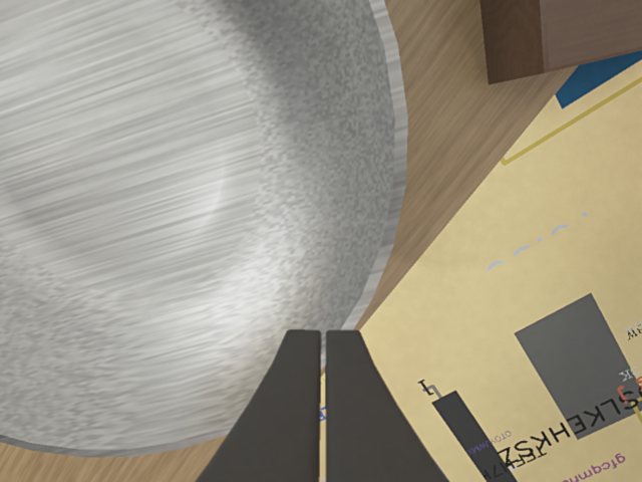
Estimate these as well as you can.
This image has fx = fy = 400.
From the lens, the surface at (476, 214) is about 138 millimeters away.
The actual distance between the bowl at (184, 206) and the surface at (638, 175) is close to 151 millimeters.
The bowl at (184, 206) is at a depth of 135 millimeters.
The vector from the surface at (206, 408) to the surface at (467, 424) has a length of 105 millimeters.
